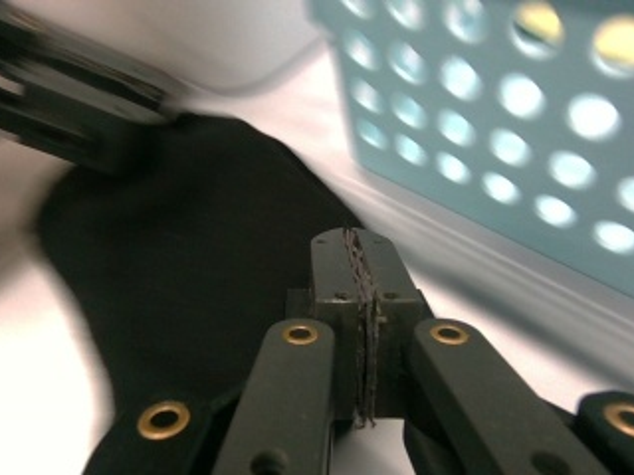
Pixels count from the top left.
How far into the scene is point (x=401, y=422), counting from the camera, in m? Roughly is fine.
roughly 0.09m

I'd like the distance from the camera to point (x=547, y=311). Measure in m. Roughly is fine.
roughly 0.12m

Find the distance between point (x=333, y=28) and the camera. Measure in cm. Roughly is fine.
roughly 12cm

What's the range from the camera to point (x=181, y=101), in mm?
roughly 211mm

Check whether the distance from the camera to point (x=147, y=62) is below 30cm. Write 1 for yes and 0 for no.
1

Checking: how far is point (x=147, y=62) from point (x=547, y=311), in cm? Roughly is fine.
roughly 22cm

